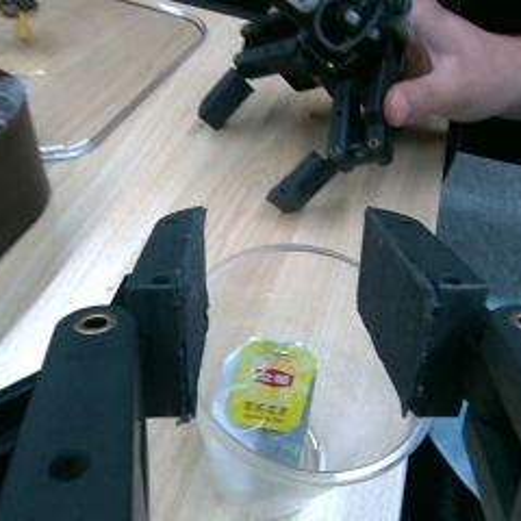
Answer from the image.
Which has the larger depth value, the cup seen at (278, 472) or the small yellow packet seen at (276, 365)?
The small yellow packet.

